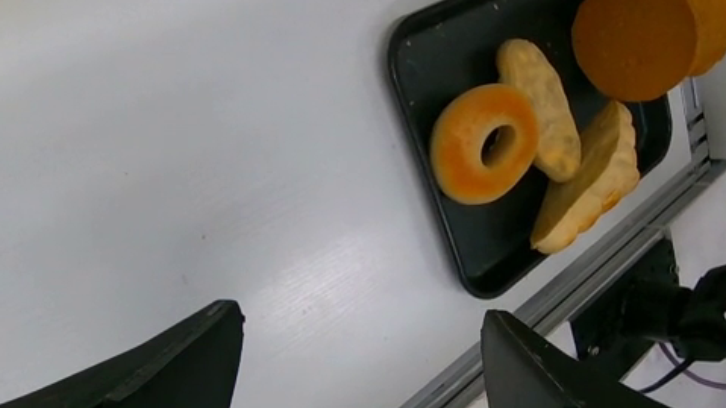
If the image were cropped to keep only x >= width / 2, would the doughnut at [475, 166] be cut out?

No.

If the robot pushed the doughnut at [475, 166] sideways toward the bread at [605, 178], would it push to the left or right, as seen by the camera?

Right.

